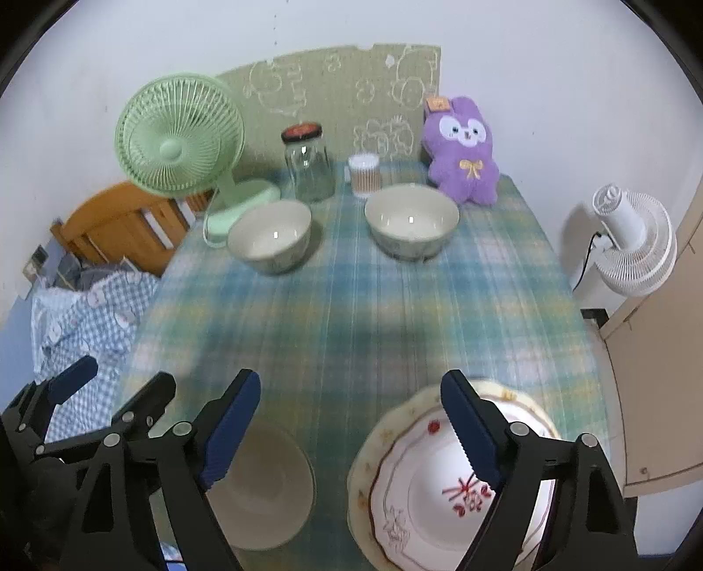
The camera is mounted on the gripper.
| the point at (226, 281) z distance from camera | 39.5 centimeters. |
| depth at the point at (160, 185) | 31.8 centimeters. |
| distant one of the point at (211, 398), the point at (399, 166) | The point at (399, 166). |
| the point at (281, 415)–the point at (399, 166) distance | 51.6 centimeters. |
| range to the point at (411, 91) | 39.7 centimeters. |
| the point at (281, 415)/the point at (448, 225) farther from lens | The point at (448, 225). |
